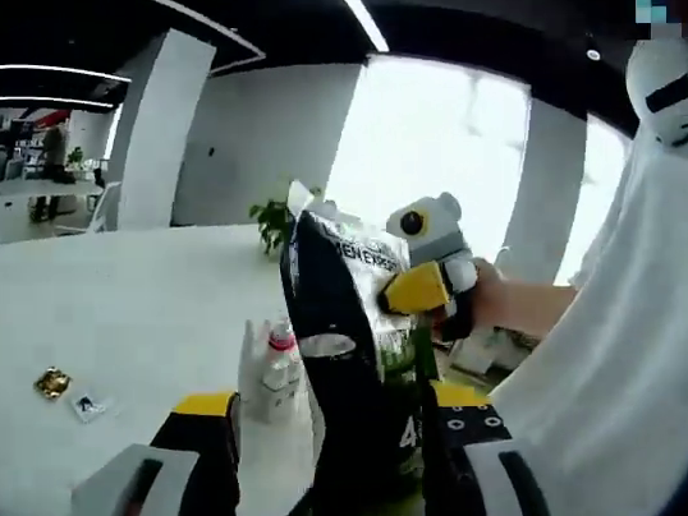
the camera and the wide white table at (102, 327) more than 0.9 m apart?
[A] No [B] Yes
[A]
At what distance from the camera does the spot at (542, 206) appear?
[A] 3.18 m [B] 1.90 m
[B]
How far is the spot at (101, 345) from where the picture was taken?
[A] 1.15 m [B] 0.33 m [C] 0.17 m [D] 0.61 m
[B]
